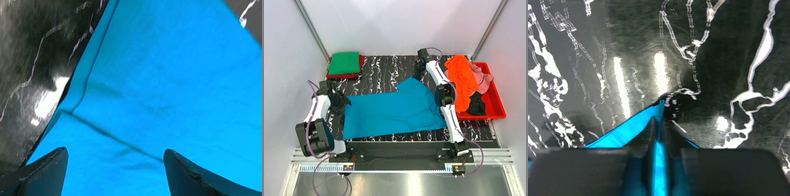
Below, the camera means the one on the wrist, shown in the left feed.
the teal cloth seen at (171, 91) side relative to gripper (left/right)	Right.
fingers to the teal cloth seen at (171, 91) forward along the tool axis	86mm.
